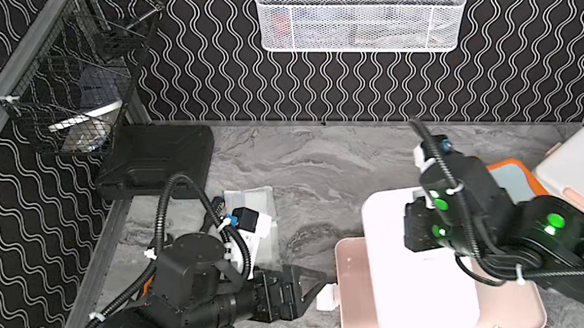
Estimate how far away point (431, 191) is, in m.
0.502
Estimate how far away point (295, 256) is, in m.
0.993
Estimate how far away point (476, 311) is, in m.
0.702
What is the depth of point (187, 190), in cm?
104.4
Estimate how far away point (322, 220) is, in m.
1.046
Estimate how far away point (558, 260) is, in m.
0.439
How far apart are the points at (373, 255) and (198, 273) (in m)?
0.265
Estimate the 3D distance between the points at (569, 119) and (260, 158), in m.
0.824
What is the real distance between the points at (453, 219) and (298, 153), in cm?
70.6
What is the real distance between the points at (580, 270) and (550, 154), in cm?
59.5
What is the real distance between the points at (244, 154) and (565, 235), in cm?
85.6
